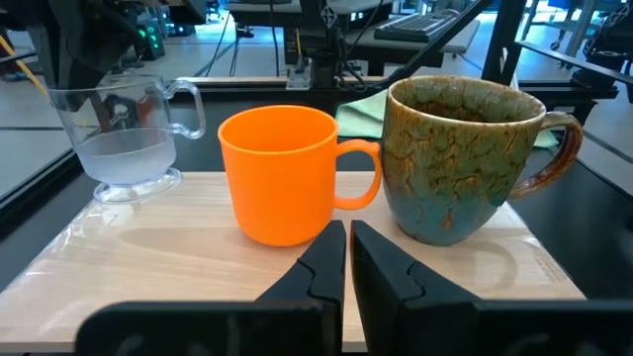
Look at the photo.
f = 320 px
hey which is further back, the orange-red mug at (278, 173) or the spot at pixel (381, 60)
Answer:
the spot at pixel (381, 60)
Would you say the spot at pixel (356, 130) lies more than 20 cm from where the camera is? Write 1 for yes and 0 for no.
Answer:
1
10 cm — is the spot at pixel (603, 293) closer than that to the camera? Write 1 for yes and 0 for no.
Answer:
0
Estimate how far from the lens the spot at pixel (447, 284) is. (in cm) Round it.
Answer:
roughly 6 cm
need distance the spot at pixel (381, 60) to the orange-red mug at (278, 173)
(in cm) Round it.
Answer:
roughly 74 cm
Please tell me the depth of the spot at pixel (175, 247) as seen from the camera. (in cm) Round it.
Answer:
roughly 24 cm
